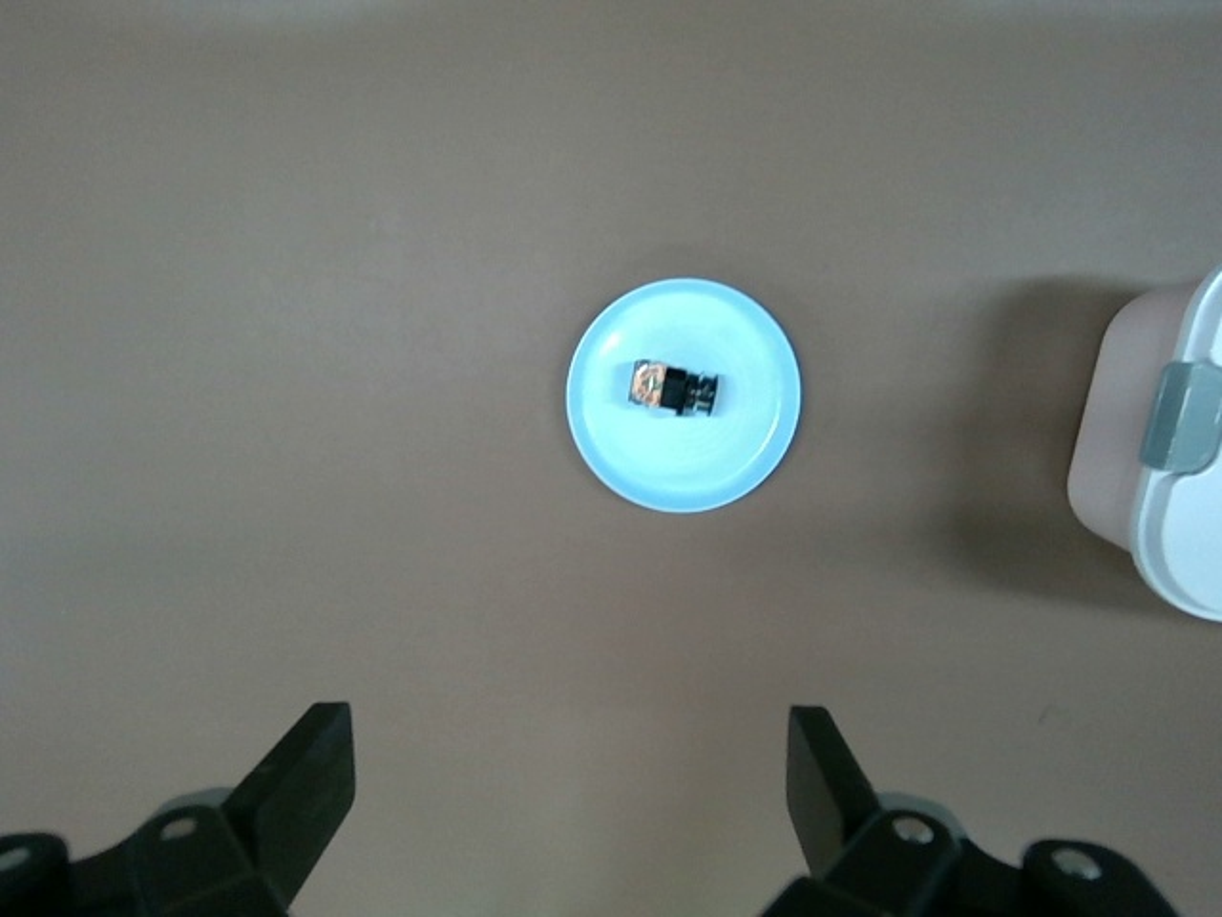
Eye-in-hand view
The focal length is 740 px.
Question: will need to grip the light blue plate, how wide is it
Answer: 0.185 metres

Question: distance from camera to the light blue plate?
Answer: 0.613 metres

